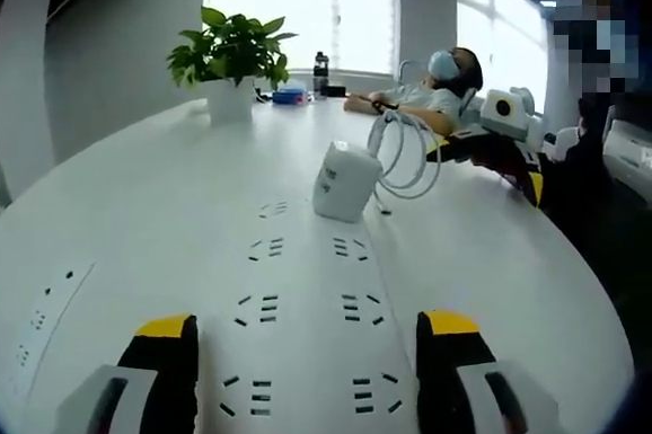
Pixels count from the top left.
[request] If the white charger block @ (350, 171) is handed over to where the potted plant sits, which way does it travel in the image, left or right?
[reply] left
[request] To bring the potted plant into the middle of the view after focusing on the white charger block @ (350, 171), should I tell the operator to pan right or left?
[reply] left
[request] In a nearest-first ordering of the potted plant and the white charger block @ (350, 171) by distance from the camera, would placing the white charger block @ (350, 171) first be correct or wrong?
[reply] correct
